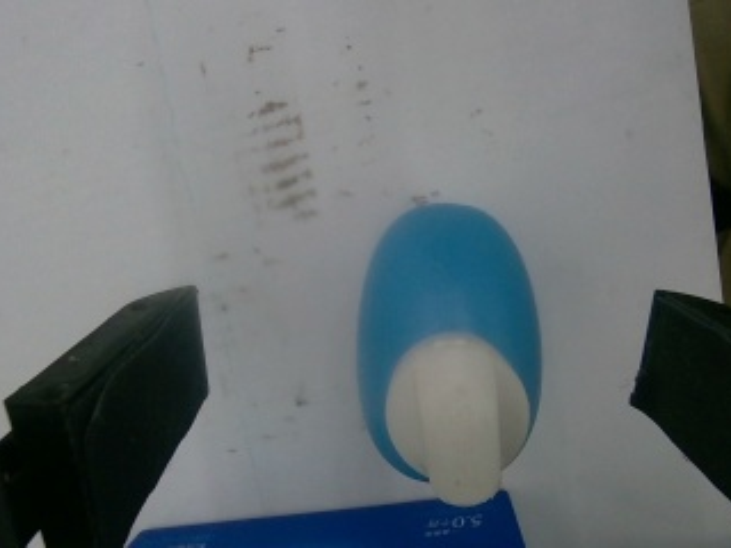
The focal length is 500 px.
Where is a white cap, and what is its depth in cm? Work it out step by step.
Position in the image: (460, 407)
Endpoints: (410, 462), (510, 368)
Size in pixels = √((510 − 410)² + (462 − 368)²) = 137 px
Physical size ≈ 3.1 cm
Depth = focal length × physical size ÷ size in pixels = 500 × 3.1 ÷ 137 = 11.3 cm
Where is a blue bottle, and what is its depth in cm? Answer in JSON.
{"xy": [448, 359], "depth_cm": 11.1}
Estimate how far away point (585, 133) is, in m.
0.28
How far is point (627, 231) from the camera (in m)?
0.28
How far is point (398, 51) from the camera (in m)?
0.28
